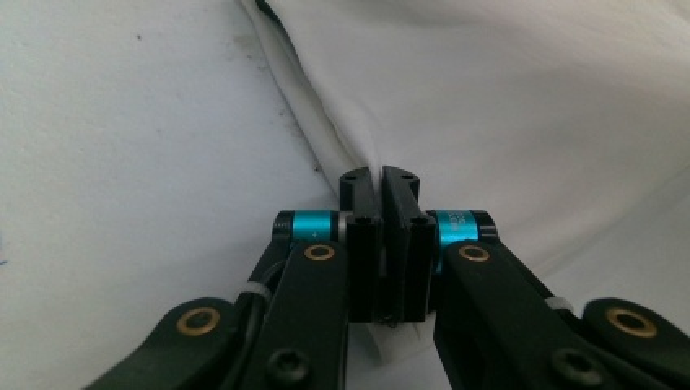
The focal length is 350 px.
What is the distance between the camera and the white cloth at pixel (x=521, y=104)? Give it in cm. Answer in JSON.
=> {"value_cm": 15.8}
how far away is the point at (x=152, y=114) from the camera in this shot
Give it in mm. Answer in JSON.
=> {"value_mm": 121}
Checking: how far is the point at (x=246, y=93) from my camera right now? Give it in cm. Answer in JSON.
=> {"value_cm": 13.5}
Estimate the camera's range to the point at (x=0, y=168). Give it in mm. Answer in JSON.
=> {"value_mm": 101}
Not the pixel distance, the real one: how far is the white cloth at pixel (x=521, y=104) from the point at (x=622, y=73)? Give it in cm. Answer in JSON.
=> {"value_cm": 8.4}
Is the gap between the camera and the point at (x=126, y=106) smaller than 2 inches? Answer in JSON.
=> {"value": false}
